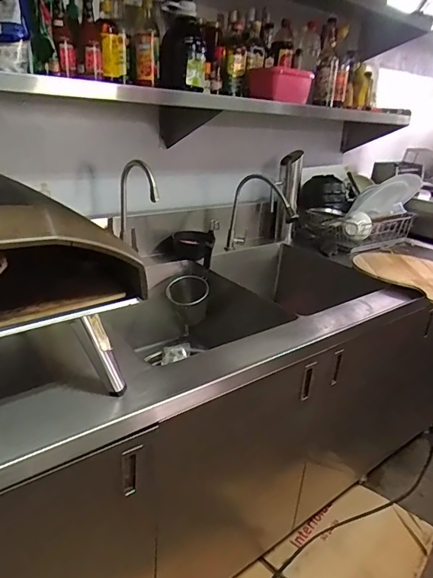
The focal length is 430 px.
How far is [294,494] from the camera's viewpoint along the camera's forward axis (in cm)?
153.2

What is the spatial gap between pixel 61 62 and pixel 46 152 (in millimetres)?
317

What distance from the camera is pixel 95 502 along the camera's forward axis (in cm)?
131.0

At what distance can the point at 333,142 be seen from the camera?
2116 mm

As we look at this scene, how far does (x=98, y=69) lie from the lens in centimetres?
115.7

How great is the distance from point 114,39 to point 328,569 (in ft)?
5.777

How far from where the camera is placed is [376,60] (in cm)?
234.6

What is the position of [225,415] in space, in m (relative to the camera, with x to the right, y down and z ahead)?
(0.030, 0.435, 1.463)

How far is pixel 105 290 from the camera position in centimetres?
79.7

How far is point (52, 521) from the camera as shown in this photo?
1256 millimetres

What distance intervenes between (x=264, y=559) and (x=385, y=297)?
3.080ft

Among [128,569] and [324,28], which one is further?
[324,28]

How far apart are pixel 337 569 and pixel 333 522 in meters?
0.162

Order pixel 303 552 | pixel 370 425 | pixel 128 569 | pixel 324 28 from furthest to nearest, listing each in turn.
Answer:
pixel 370 425 > pixel 324 28 > pixel 303 552 > pixel 128 569

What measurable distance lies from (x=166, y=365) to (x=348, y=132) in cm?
148.7

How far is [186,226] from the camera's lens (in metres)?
1.653

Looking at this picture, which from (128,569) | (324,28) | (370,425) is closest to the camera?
(128,569)

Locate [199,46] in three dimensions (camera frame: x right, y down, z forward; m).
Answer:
(-0.049, -0.697, 1.225)

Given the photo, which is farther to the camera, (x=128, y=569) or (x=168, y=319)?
(x=168, y=319)

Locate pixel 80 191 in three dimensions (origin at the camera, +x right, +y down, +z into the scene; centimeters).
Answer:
(-43.1, -30.8, 135.1)

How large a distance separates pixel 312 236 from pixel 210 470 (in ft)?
3.215

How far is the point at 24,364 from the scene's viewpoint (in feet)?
4.291

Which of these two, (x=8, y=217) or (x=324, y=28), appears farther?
(x=324, y=28)
